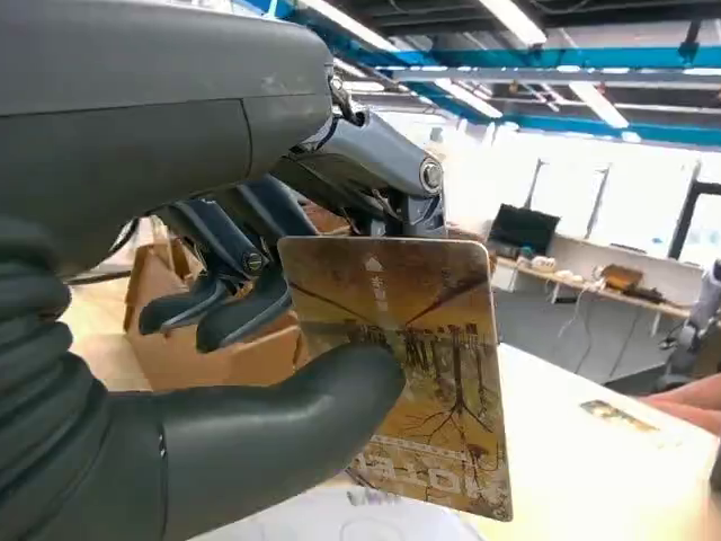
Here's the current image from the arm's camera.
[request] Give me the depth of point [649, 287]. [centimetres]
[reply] 231.9 centimetres
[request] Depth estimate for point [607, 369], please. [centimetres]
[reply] 237.8 centimetres
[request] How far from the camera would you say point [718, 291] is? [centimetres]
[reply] 162.1 centimetres
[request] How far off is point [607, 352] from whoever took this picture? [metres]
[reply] 2.379 metres
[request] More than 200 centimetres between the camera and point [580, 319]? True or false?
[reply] true
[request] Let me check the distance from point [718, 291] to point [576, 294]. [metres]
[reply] 0.865 metres
